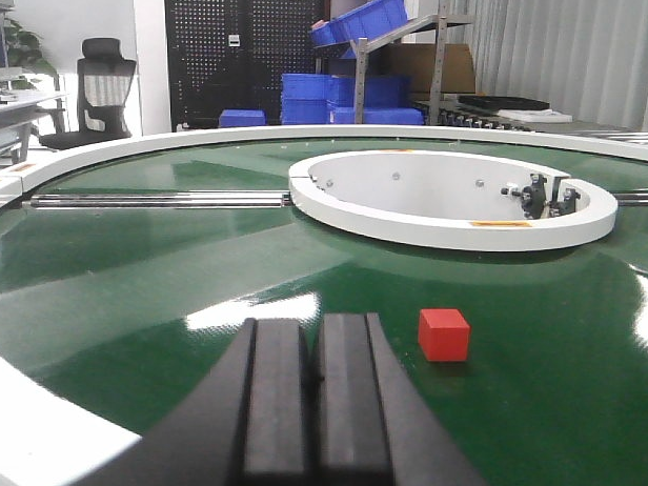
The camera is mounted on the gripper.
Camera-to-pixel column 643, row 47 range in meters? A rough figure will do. ~2.5 m
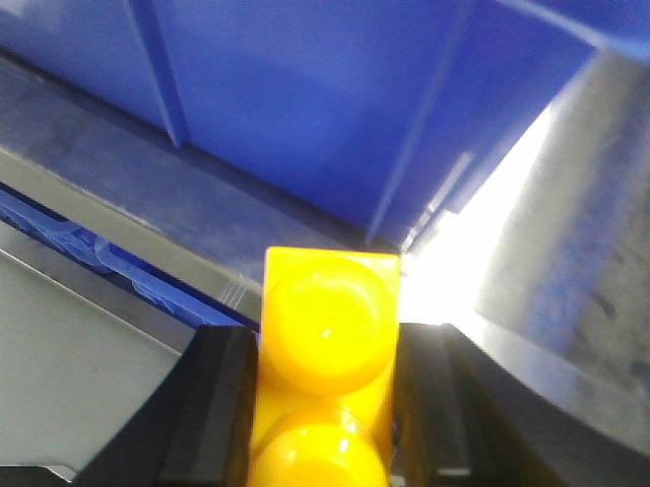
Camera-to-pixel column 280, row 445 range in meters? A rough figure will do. ~0.1 m
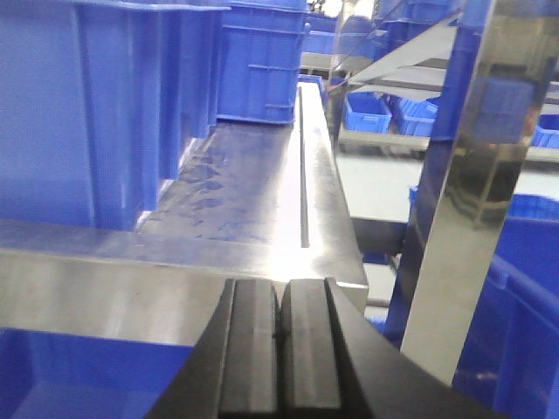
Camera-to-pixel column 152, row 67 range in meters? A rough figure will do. ~0.3 m
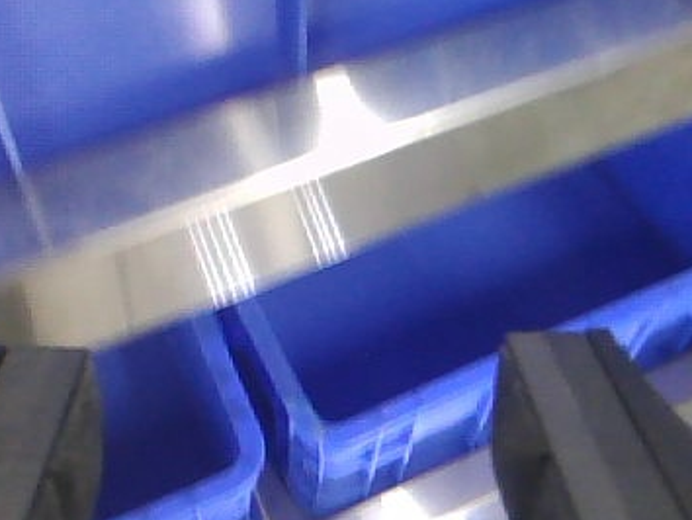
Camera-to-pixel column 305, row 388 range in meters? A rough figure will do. ~0.8 m
